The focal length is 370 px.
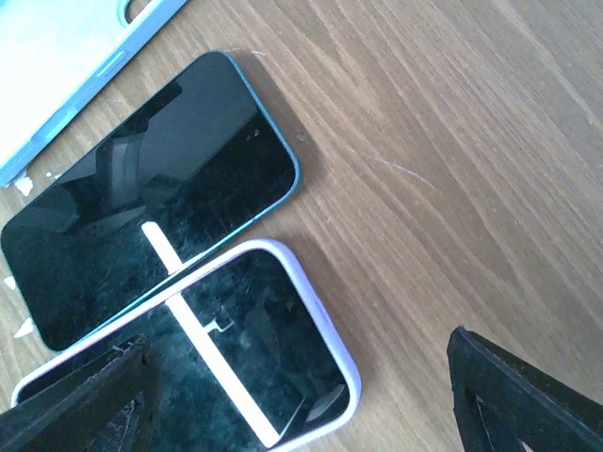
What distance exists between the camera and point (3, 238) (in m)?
0.177

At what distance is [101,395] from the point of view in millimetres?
68

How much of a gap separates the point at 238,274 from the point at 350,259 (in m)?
0.043

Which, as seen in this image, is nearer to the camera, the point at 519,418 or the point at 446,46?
the point at 519,418

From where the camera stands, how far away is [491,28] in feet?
0.432

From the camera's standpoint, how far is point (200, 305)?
0.471 feet

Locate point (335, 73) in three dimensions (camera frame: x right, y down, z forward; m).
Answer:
(0.013, -0.061, 0.146)

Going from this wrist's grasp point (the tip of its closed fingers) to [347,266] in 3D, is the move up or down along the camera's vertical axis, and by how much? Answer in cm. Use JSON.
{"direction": "up", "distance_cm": 1.8}

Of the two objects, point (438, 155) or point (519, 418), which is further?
point (438, 155)

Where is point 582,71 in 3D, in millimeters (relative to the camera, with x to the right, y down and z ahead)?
(95, -53, 124)

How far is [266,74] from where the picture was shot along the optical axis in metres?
0.153

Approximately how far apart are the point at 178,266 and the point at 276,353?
5.3 cm

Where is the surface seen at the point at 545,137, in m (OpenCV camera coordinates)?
(0.084, -0.031, 0.127)

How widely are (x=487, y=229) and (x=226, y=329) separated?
10.3 centimetres

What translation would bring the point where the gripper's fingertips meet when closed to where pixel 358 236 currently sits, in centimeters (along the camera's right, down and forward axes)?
(2.1, -2.9, 4.6)

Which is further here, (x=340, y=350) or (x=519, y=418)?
(x=340, y=350)

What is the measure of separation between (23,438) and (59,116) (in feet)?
0.529

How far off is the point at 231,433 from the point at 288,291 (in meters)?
0.060

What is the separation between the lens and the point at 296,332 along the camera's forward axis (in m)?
0.134

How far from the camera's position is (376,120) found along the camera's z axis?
0.463 feet

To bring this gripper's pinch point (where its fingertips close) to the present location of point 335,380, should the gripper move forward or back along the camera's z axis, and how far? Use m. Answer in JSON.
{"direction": "forward", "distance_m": 0.034}

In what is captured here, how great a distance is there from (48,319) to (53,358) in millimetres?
24

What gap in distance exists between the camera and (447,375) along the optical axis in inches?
5.23

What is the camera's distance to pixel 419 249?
0.447 feet

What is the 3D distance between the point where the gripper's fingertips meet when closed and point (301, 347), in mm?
39
